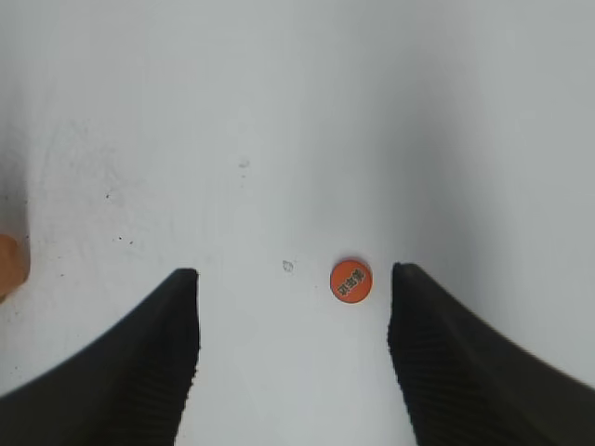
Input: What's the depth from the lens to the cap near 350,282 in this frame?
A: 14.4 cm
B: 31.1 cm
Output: B
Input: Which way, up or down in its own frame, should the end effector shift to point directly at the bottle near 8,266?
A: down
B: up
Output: A
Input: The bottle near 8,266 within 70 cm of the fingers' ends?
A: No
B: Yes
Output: B
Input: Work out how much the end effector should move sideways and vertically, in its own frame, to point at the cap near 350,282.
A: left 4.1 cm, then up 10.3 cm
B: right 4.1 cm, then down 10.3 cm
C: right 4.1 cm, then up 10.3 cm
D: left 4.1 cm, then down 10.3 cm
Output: B
